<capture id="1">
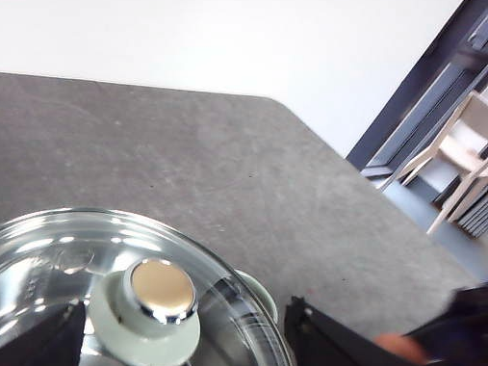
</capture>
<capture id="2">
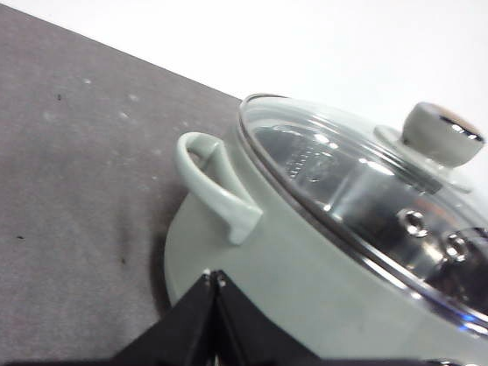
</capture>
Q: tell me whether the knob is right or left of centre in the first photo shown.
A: left
